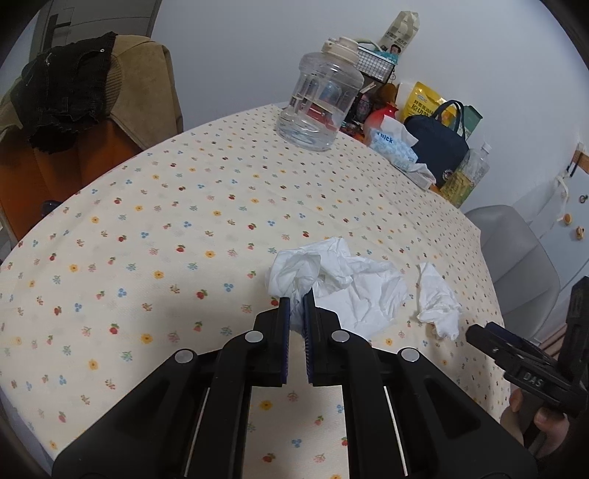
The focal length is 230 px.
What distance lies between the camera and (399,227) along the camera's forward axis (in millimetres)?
323

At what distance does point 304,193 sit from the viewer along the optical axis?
0.288m

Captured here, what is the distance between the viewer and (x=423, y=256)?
29.6 centimetres

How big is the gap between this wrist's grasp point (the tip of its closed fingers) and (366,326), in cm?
6.1

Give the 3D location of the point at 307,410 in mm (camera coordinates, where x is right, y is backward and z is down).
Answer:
(9, -120, 117)

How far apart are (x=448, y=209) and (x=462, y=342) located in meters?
0.411

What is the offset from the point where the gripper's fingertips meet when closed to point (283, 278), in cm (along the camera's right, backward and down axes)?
(-0.6, 0.3, -1.1)

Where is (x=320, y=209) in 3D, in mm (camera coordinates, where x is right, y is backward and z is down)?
(33, -277, -33)

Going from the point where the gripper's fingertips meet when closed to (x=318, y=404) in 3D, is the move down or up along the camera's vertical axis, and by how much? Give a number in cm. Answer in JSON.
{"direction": "down", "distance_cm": 8.2}

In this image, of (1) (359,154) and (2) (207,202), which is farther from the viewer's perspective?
(1) (359,154)

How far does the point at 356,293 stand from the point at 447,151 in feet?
2.140

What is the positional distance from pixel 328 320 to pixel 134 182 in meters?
0.229

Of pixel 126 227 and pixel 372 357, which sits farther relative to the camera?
pixel 126 227

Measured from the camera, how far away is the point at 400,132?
51.0 cm

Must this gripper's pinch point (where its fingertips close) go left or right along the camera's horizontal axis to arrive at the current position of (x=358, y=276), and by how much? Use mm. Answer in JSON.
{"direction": "right", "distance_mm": 44}

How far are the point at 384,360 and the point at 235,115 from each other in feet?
1.515

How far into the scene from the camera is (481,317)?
256 millimetres

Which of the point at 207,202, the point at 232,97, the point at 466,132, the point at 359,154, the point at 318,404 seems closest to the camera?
the point at 318,404

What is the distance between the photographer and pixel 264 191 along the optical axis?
10.28 inches

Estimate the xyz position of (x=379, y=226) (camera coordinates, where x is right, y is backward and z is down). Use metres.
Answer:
(0.121, -0.305, -0.014)

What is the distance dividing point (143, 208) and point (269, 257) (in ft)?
0.431

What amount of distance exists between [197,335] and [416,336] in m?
0.204

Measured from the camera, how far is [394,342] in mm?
181

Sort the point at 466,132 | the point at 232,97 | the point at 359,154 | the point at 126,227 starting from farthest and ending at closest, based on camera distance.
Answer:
the point at 232,97 > the point at 466,132 > the point at 359,154 > the point at 126,227

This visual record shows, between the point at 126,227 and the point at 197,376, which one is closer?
the point at 197,376

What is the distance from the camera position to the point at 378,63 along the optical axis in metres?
0.607

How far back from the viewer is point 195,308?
0.472 ft
